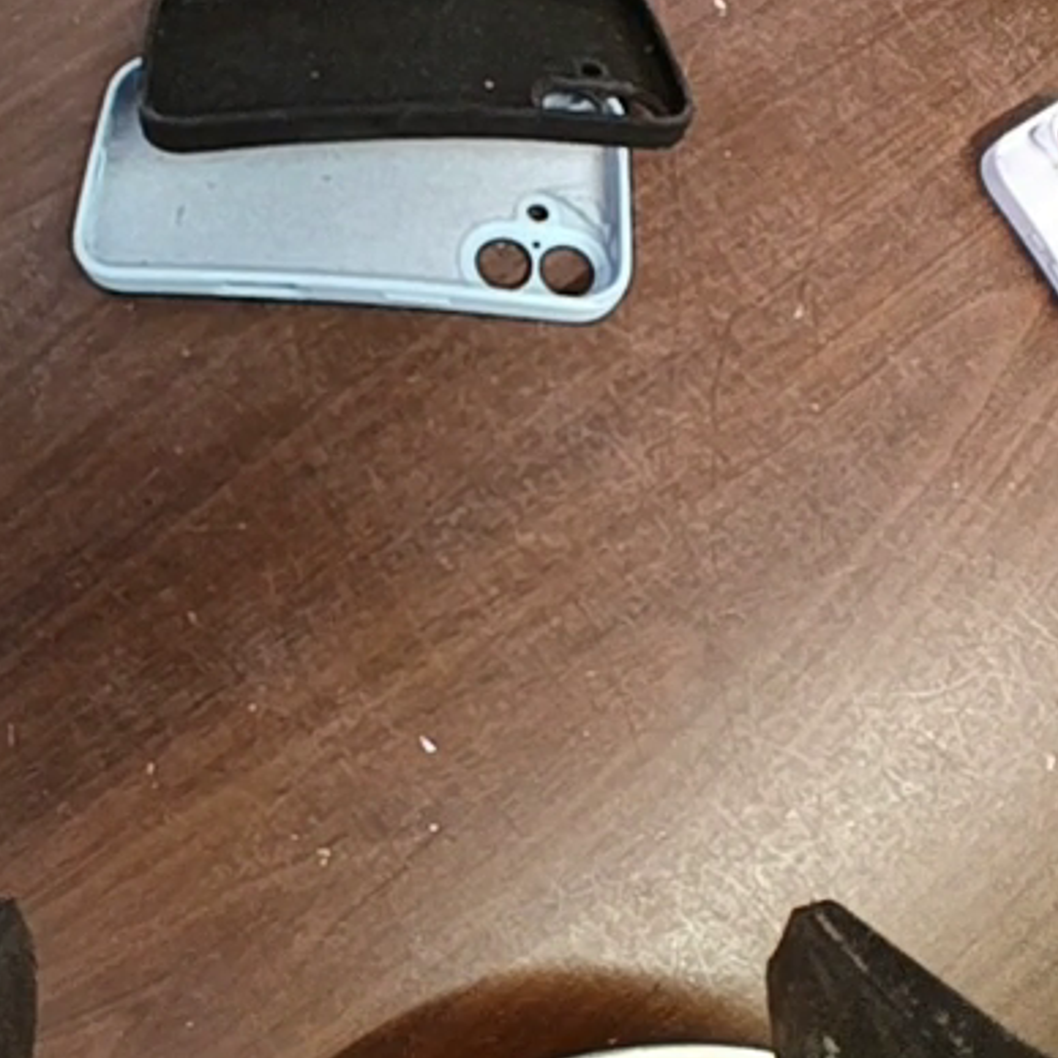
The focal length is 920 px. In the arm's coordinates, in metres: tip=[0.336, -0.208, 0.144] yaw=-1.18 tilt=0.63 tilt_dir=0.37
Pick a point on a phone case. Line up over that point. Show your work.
Phone case: at (404, 224)
Where the gripper would land: (396, 805)
Offset right in the image ≈ 0.001 m
Offset up in the image ≈ 0.153 m
Image right, in the arm's axes = (cos(yaw), sin(yaw)) = (cos(-1.18), sin(-1.18)) = (0.381, -0.925)
Image up, in the arm's axes = (-sin(yaw), cos(yaw)) = (0.925, 0.381)
Move = offset right × image right + offset up × image up = 0.001 × (0.381, -0.925) + 0.153 × (0.925, 0.381) = (0.142, 0.057) m
New position = tip + move = (0.336, -0.208) + (0.142, 0.057) = (0.478, -0.151) m
Distance to move = √(0.142² + 0.057²) = 0.153 m
Lined up before moving (within 0.02 m)? 0.153 ≥ 0.02, so no
